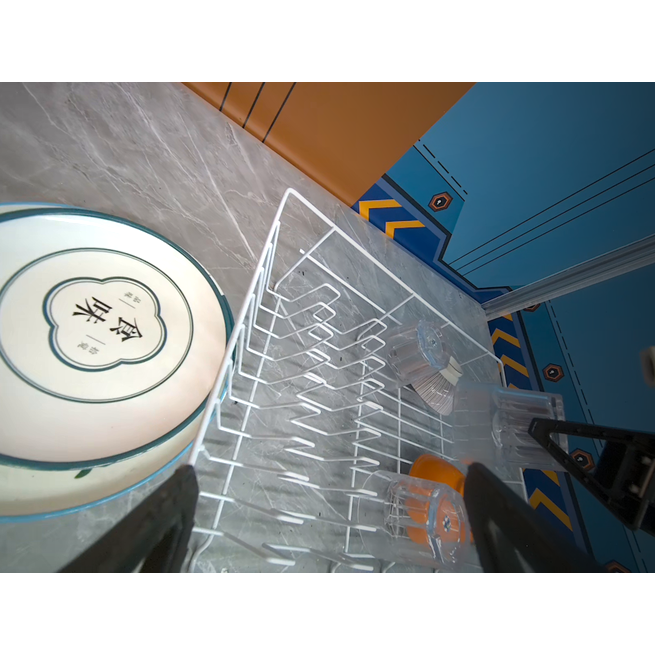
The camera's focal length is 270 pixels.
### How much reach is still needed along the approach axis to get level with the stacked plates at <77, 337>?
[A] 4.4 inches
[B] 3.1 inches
A

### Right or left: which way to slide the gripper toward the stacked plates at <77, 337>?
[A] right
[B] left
B

